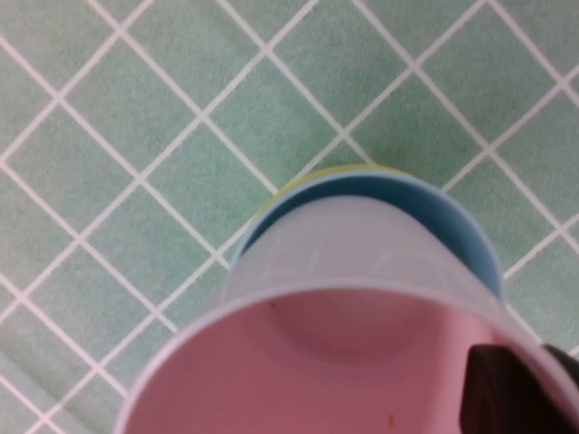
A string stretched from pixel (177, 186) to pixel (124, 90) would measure 2.0 inches.
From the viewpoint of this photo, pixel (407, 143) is 10.6 inches away.
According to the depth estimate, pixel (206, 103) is 10.6 inches from the camera.
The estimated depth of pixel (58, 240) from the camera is 11.1 inches.
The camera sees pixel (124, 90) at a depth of 10.6 inches.
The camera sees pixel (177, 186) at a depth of 10.8 inches.
